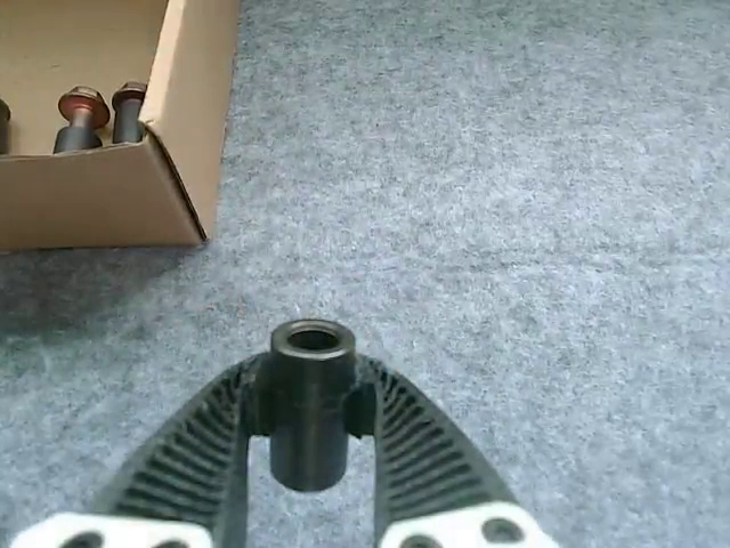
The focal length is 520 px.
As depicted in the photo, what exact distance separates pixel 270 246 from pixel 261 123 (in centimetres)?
6.5

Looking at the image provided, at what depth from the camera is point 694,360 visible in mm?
177

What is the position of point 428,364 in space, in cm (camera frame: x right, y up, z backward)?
(2.4, -3.4, -17.6)

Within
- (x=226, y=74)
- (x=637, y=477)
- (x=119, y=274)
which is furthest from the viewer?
(x=226, y=74)

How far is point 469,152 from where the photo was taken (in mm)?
222

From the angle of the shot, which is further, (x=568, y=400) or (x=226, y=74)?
(x=226, y=74)

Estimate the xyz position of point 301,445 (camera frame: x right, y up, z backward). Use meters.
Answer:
(-0.012, -0.040, -0.113)

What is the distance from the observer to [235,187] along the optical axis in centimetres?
21.4

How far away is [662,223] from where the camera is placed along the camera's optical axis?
204 mm

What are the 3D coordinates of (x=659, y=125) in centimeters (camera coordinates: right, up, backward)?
(13.3, 6.1, -22.9)

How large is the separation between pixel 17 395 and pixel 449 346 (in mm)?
145

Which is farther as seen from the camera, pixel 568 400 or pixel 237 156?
pixel 237 156

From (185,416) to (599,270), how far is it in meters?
0.158

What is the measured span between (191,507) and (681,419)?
156 mm

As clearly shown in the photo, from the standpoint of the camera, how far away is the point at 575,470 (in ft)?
0.524

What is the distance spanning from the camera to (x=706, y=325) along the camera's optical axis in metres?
0.183

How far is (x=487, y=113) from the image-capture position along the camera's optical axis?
23.3cm

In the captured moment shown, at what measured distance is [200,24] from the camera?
19.2 centimetres

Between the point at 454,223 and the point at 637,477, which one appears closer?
the point at 637,477

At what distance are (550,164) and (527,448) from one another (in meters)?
0.117

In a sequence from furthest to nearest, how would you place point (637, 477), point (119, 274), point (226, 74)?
point (226, 74) > point (119, 274) > point (637, 477)

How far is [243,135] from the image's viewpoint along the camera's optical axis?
22.9 centimetres

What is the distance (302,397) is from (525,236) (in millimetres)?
125
